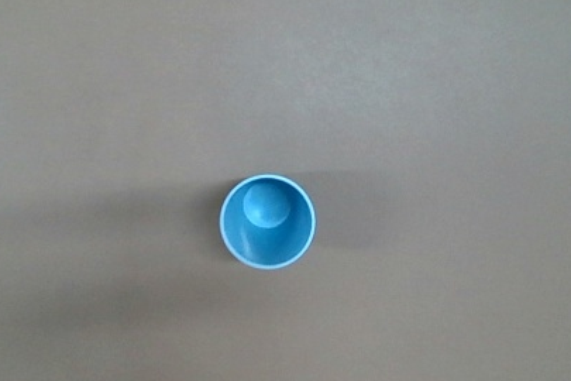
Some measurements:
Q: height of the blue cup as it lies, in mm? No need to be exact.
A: 79 mm
